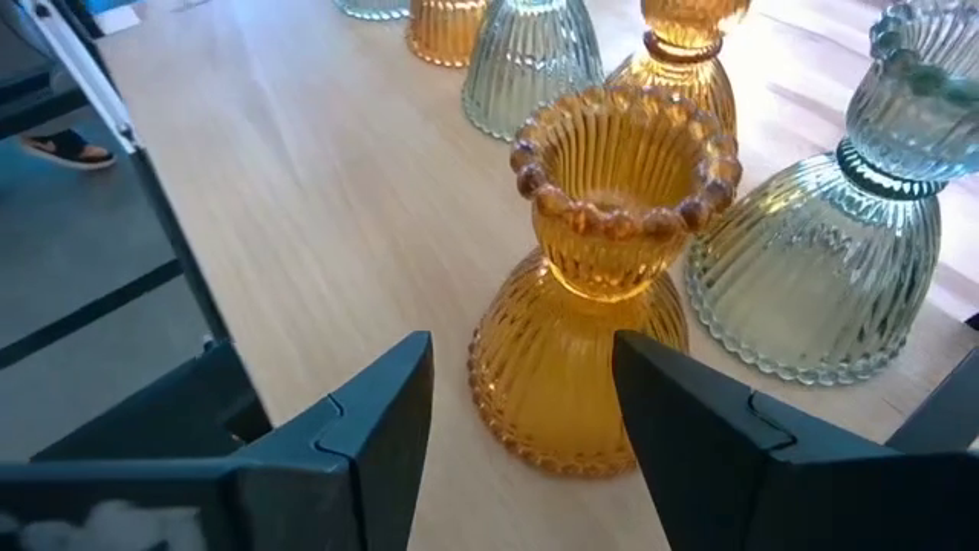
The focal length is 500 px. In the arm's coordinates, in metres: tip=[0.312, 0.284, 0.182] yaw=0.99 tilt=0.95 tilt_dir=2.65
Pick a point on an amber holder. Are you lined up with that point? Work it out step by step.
Amber holder: at (604, 291)
Going straight down, the gripper lands at: (537, 388)
Error right in the image ≈ 0.015 m
Error up in the image ≈ 0.010 m
Image right, in the arm's axes = (cos(yaw), sin(yaw)) = (cos(0.99), sin(0.99)) = (0.549, 0.836)
Image up, in the arm's axes = (-sin(yaw), cos(yaw)) = (-0.836, 0.549)
Move = error right × image right + error up × image up = 0.015 × (0.549, 0.836) + 0.010 × (-0.836, 0.549) = (0.000, 0.018) m
Goal = tip + move = (0.312, 0.284) + (0.000, 0.018) = (0.312, 0.302) m
Length of the move = √(0.000² + 0.018²) = 0.018 m
Lined up (within 0.02 m)? 0.018 < 0.02, so yes
